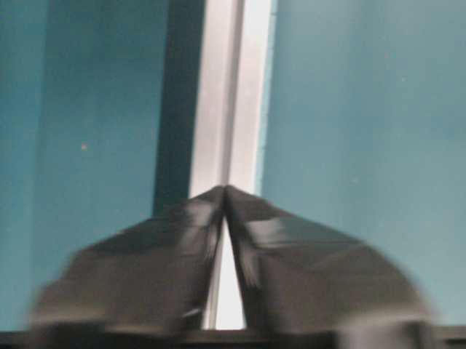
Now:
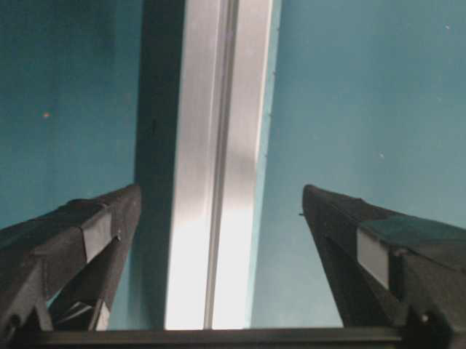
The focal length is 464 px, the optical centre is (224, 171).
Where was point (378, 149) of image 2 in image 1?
[351, 177]
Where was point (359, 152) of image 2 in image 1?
[335, 179]
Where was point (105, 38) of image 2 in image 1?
[133, 85]
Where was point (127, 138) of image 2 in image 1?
[146, 164]
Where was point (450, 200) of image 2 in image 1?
[412, 220]
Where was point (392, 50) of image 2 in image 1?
[360, 98]
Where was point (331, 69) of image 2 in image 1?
[312, 112]
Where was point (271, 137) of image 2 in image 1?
[264, 165]
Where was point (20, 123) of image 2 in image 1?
[61, 150]
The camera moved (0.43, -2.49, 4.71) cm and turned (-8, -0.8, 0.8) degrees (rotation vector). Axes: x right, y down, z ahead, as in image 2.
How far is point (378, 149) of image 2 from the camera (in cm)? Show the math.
Match in image 1: (351, 177)
Lens distortion: small
With the camera's turn undone = (351, 177) rotated by (8, 0.8, -0.8) degrees = (359, 110)
Parallax in y = 110 - 149 = -39 px
Pixels from centre = 110 - 171 = -61 px
Depth = (focal length × move down - pixels from centre × move ahead) / parallax = (464 × (-2.49) - (-61) × 4.71) / (-39) = (-1155.36 - (-287.31)) / (-39) = -868.05 / (-39) = 22.3 cm
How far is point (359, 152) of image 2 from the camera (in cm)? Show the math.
Match in image 1: (335, 179)
Lens distortion: small
With the camera's turn undone = (335, 179) rotated by (8, 0.8, -0.8) degrees = (342, 112)
Parallax in y = 112 - 152 = -40 px
Pixels from centre = 112 - 171 = -59 px
Depth = (focal length × move down - pixels from centre × move ahead) / parallax = (464 × (-2.49) - (-59) × 4.71) / (-40) = (-1155.36 - (-277.89)) / (-40) = -877.47 / (-40) = 21.9 cm
